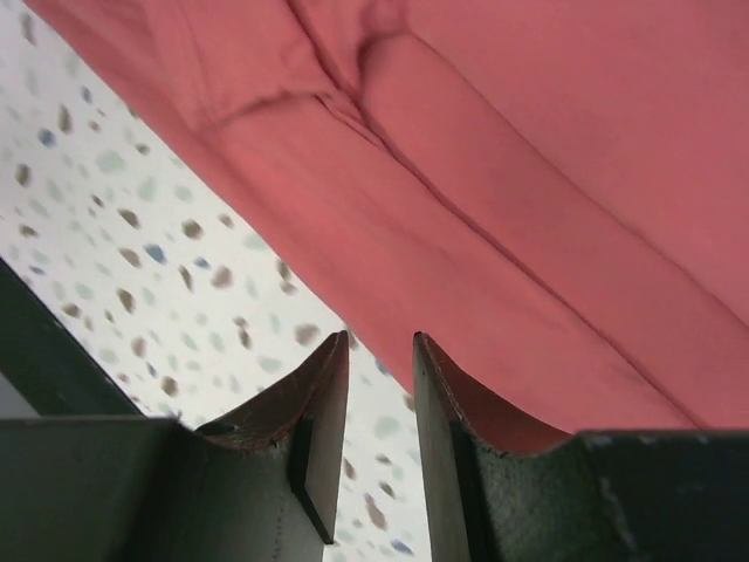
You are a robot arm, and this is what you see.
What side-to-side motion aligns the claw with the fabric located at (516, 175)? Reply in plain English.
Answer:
Looks like 6.8 cm to the right.
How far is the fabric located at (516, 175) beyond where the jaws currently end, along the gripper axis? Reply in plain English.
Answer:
Approx. 11.1 cm.
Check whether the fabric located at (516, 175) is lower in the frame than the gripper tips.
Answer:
No.
